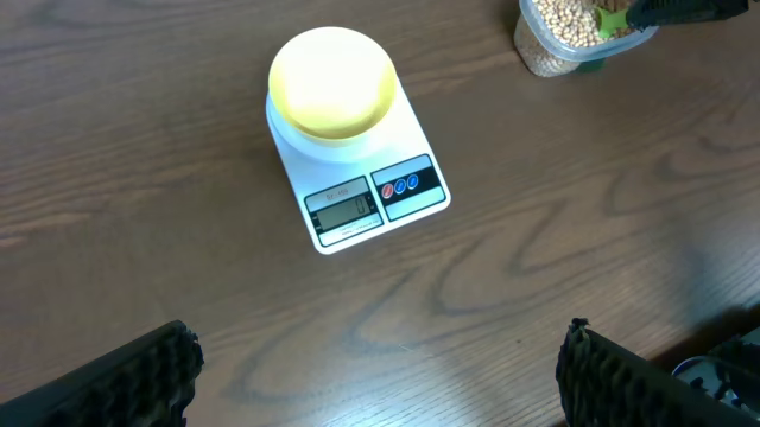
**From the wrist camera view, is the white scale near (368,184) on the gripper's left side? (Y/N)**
Y

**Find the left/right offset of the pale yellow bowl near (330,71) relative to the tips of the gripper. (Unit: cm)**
Close to 5.4 cm to the left.

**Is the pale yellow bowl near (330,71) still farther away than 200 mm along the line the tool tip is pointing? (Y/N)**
Y

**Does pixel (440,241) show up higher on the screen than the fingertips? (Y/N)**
Y.

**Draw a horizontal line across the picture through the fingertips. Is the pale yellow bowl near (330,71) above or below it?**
In the picture, the pale yellow bowl near (330,71) is above the fingertips.

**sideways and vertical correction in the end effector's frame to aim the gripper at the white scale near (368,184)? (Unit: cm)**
Move the gripper 1.5 cm to the left and 7.7 cm down.

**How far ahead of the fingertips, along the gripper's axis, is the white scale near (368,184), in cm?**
Approximately 30.3 cm.

